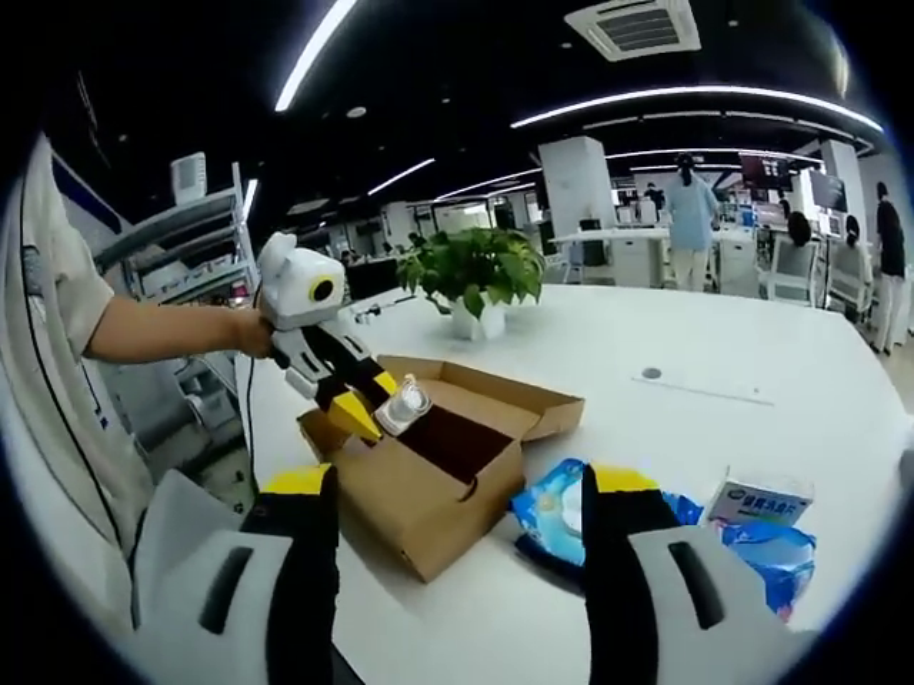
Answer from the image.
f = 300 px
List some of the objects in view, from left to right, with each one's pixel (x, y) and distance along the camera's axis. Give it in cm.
1. computer monitor: [367, 280]; 302.7 cm
2. computer monitor: [370, 227]; 582.7 cm
3. brown cardboard box: [430, 491]; 34.1 cm
4. green potted plant: [470, 276]; 69.4 cm
5. blue plastic package: [549, 513]; 23.5 cm
6. blue plastic package: [686, 511]; 17.9 cm

